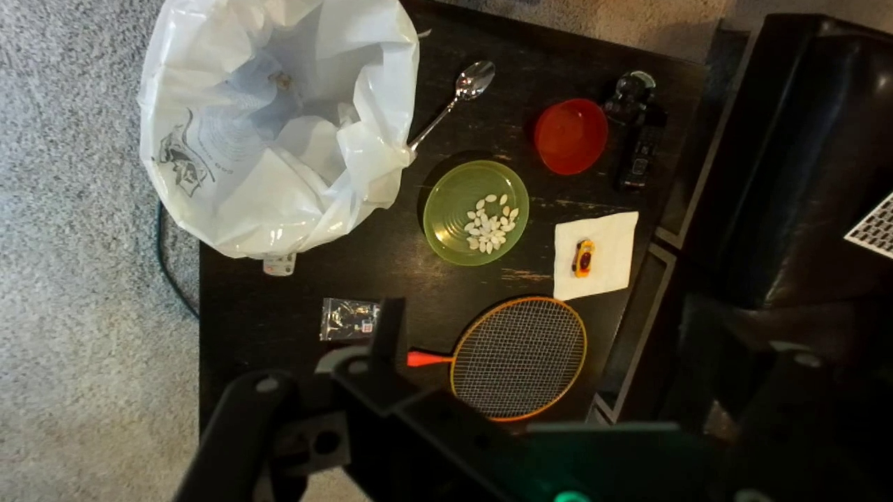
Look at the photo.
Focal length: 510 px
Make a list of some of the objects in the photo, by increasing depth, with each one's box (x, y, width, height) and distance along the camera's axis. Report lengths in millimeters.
1. trash bin with white bag: [139, 0, 279, 259]; 645 mm
2. metal spoon: [409, 61, 86, 90]; 771 mm
3. red bowl: [534, 99, 74, 76]; 846 mm
4. green plate: [423, 160, 106, 106]; 855 mm
5. white napkin: [553, 212, 85, 89]; 971 mm
6. orange toy car: [571, 239, 23, 38]; 972 mm
7. orange badminton racket: [407, 296, 180, 125]; 1030 mm

